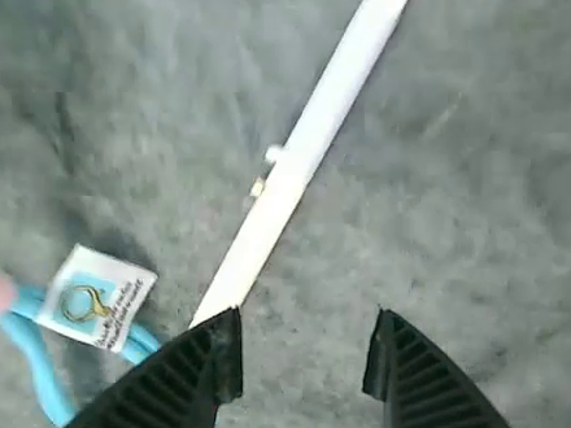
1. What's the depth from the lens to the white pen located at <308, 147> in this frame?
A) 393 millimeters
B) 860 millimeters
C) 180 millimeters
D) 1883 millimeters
C) 180 millimeters
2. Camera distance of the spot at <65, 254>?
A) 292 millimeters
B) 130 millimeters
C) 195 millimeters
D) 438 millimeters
C) 195 millimeters
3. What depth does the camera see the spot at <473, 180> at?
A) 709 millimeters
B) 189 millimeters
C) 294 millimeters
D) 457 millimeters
B) 189 millimeters
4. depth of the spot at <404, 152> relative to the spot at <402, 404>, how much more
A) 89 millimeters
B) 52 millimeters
A) 89 millimeters
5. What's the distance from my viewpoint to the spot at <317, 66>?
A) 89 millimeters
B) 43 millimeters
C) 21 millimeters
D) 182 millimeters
D) 182 millimeters
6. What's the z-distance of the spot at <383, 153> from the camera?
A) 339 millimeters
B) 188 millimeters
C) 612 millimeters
B) 188 millimeters
